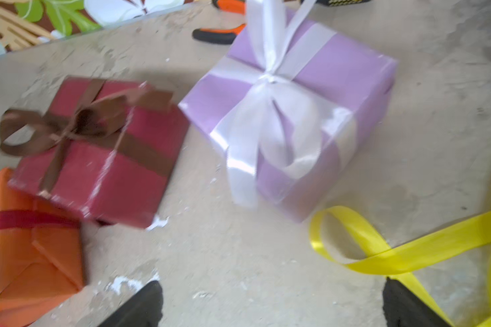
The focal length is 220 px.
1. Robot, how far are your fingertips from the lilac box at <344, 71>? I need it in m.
approximately 0.14 meters
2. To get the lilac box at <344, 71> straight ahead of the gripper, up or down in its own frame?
up
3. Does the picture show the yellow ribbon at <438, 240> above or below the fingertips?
above
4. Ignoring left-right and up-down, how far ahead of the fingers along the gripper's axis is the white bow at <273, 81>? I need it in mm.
approximately 119 millimeters
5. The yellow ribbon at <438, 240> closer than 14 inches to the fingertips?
yes
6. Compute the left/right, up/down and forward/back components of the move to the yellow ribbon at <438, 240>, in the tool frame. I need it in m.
right 0.14 meters, down 0.05 meters and forward 0.08 meters
